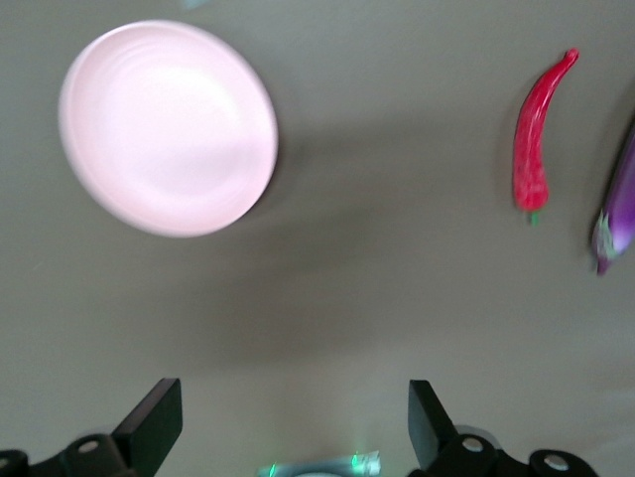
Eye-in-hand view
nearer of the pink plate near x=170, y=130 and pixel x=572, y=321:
pink plate near x=170, y=130
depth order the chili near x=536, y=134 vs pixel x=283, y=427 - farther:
pixel x=283, y=427
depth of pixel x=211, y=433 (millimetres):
560
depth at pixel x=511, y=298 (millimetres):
480
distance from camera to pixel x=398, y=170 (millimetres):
410
